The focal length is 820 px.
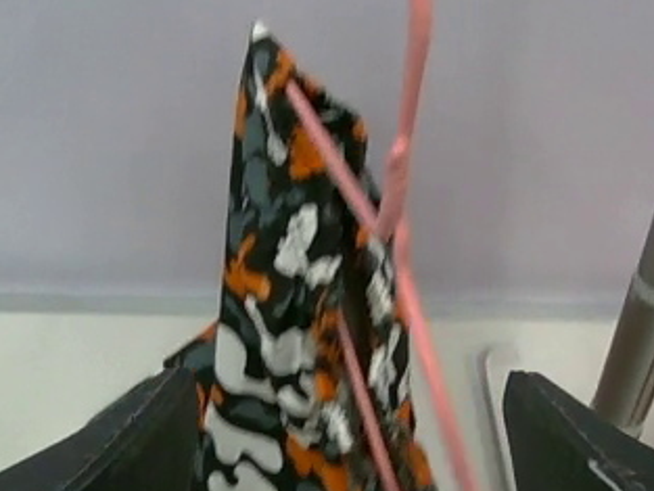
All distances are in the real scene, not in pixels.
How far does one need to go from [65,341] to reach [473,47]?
1.350 ft

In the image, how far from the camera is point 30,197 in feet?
2.108

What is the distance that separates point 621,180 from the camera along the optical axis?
1.924 ft

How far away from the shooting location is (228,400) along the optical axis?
489 millimetres

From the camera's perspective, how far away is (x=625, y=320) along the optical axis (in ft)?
0.903

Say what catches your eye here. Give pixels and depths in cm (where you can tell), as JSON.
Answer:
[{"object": "cloth", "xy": [289, 473], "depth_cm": 49.5}, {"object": "pink hanger", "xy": [408, 99]}]

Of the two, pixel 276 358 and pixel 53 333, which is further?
pixel 53 333

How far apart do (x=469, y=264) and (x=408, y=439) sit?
0.366 metres

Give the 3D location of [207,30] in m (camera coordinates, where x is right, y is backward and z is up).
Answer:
(-0.074, -0.519, 0.134)

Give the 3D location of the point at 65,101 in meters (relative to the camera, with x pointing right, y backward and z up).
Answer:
(-0.178, -0.570, 0.098)

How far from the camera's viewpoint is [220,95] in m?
0.555

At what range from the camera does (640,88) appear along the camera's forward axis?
1.725ft

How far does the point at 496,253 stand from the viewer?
651mm

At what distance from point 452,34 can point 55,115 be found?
11.00 inches

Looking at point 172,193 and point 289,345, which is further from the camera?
point 172,193

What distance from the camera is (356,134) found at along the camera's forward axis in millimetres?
332

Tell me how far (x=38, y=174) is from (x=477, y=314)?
36.5 cm

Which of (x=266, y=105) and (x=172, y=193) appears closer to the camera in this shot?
(x=266, y=105)
